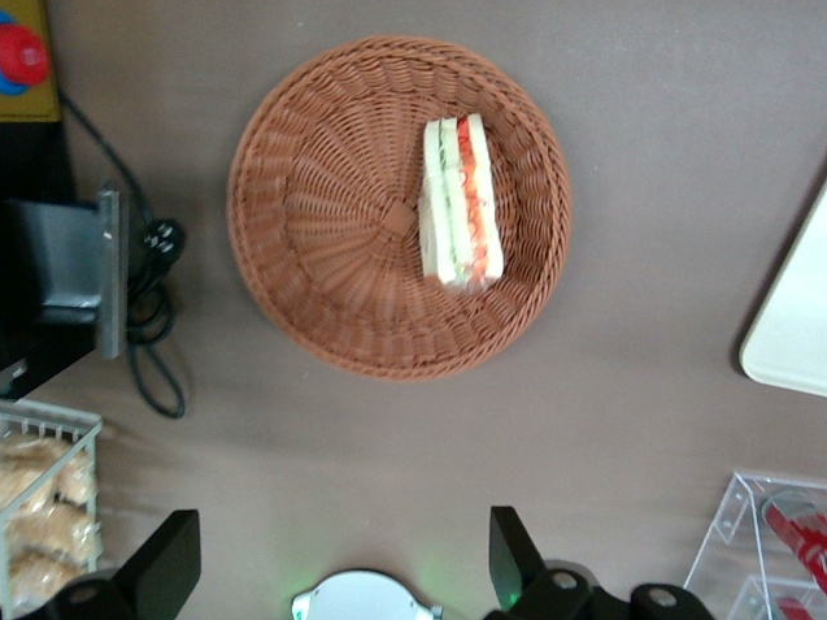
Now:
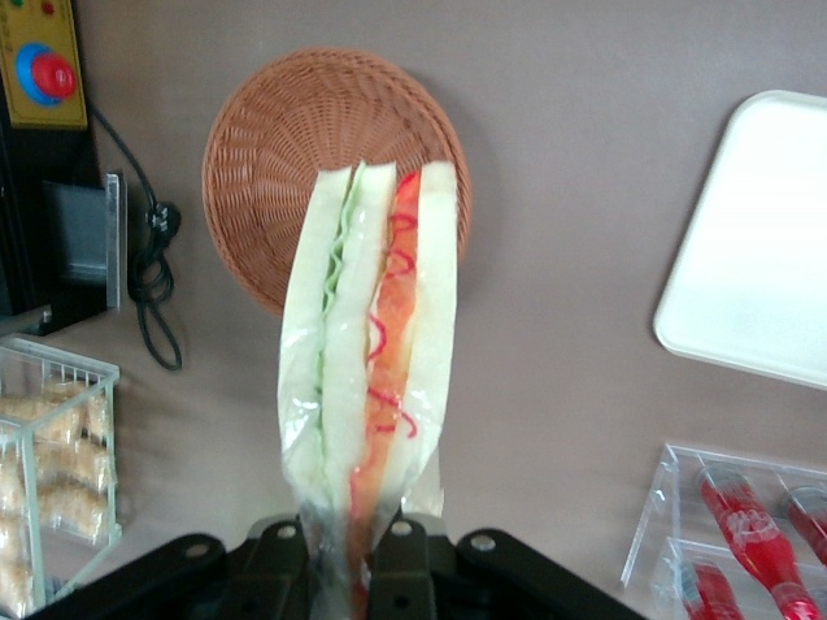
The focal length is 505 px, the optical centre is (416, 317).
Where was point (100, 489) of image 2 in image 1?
[80, 561]
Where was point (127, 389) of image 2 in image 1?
[111, 439]
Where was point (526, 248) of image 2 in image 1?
[609, 274]
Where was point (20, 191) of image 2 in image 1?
out of view
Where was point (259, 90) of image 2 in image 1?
[309, 86]
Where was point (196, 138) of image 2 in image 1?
[209, 140]
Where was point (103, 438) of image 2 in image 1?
[83, 502]
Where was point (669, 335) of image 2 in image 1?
[753, 364]
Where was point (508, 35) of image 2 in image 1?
[610, 30]
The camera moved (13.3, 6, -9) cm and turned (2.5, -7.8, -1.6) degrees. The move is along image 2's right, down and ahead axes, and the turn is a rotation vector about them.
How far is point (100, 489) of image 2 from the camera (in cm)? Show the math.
Same point in image 1: (80, 561)
Lens distortion: small
Corrected for the turn = (80, 561) rotated by (-2.5, 7.8, 1.6) degrees = (159, 561)
Parallax in y = 561 - 489 = 72 px
Pixels from centre = 561 - 317 = 244 px
Depth = (focal length * move down - pixels from centre * move ahead) / parallax = (505 * 6 - 244 * (-9)) / 72 = (3030 - (-2196)) / 72 = 5226 / 72 = 72.6 cm
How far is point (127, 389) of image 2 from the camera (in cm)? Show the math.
Same point in image 1: (111, 439)
Lens distortion: small
Corrected for the turn = (111, 439) rotated by (-2.5, 7.8, 1.6) degrees = (192, 446)
Parallax in x = 192 - 127 = 65 px
Pixels from centre = 192 - 416 = -224 px
Depth = (focal length * move right - pixels from centre * move ahead) / parallax = (505 * 13.3 - (-224) * (-9)) / 65 = (6716.5 - 2016) / 65 = 4700.5 / 65 = 72.3 cm
